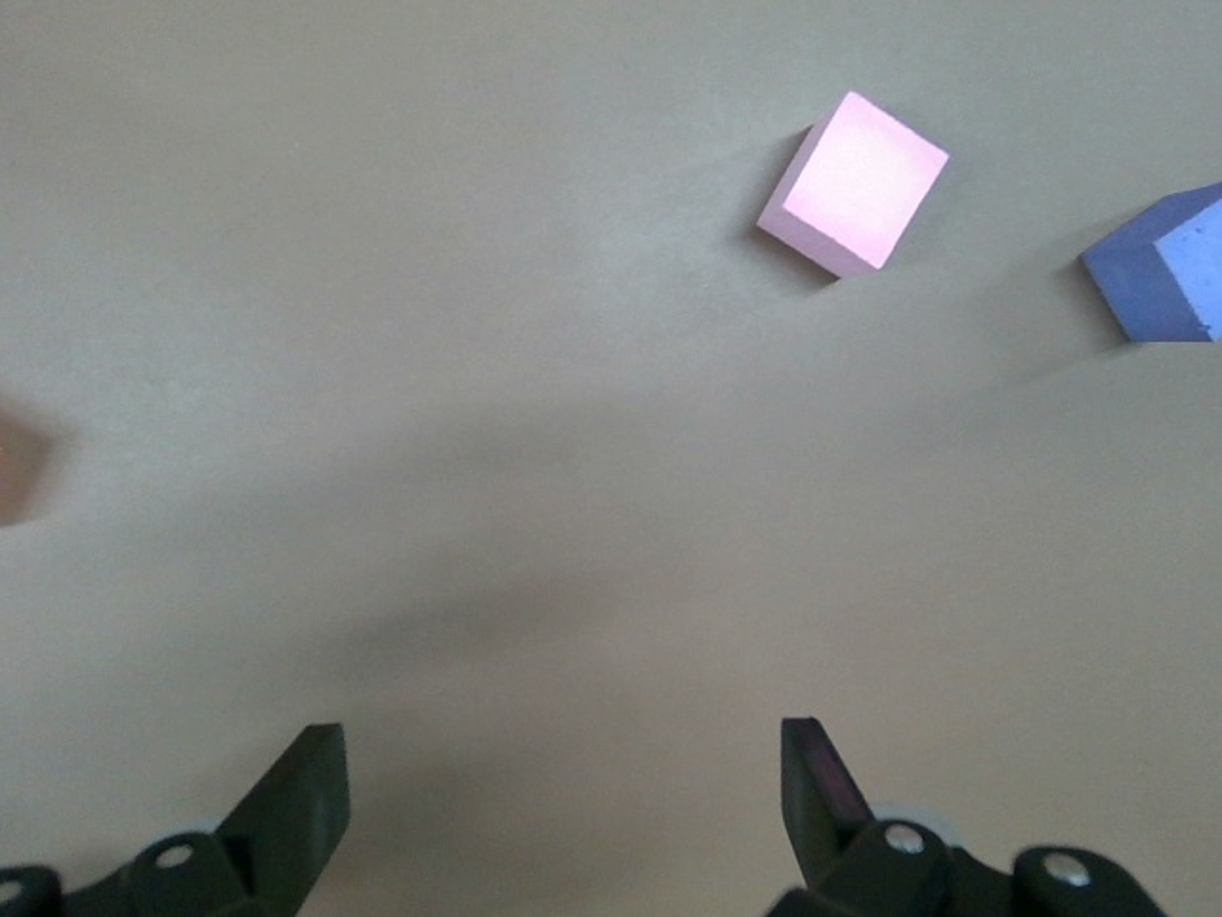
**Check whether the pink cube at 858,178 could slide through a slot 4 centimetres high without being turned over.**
No.

